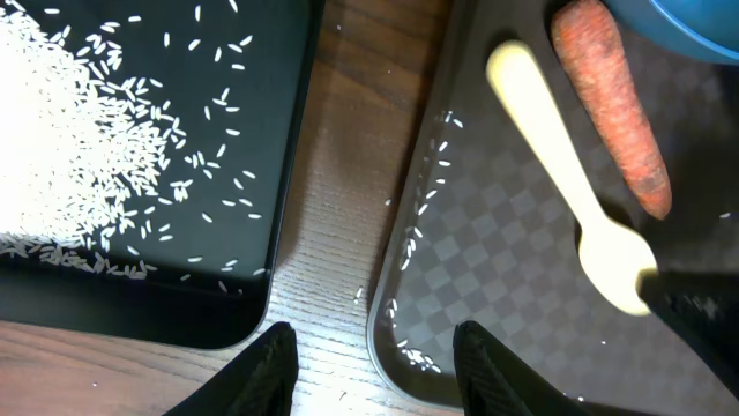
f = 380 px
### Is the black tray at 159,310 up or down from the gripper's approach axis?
down

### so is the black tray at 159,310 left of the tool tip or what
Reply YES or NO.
YES

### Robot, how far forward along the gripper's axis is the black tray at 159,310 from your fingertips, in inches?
2.9 inches

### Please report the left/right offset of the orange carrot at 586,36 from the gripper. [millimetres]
103 millimetres to the right

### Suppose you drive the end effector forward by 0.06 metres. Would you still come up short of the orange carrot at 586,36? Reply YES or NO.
YES

